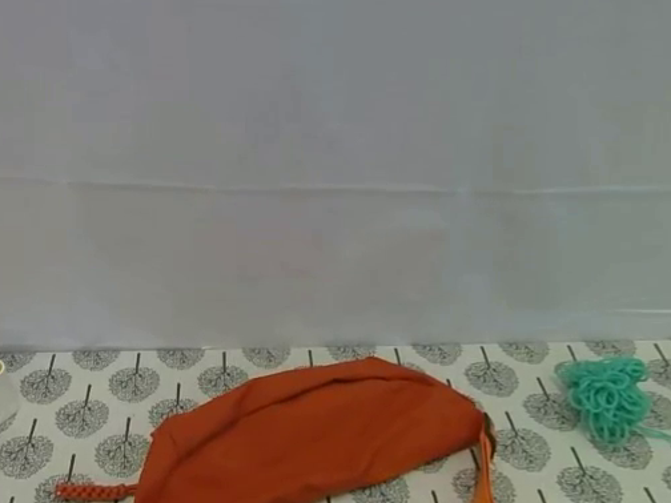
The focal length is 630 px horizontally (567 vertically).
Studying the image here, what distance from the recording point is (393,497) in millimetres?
517

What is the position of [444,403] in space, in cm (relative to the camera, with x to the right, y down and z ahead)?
(9.6, 15.2, 57.3)

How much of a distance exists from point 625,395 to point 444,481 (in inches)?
7.01

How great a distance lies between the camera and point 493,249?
610mm

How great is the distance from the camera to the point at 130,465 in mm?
512

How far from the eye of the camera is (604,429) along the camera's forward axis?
1.877ft

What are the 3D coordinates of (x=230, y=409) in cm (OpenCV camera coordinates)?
(-8.8, 14.9, 52.1)

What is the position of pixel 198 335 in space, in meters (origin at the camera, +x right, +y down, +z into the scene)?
(-0.140, 0.095, 0.630)

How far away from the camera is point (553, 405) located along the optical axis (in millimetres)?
616

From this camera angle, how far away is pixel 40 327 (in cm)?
59.9

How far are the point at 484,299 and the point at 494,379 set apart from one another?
0.087 metres

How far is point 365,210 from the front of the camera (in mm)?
570

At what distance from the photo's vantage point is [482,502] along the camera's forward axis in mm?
499

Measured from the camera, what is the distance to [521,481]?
54.1 cm
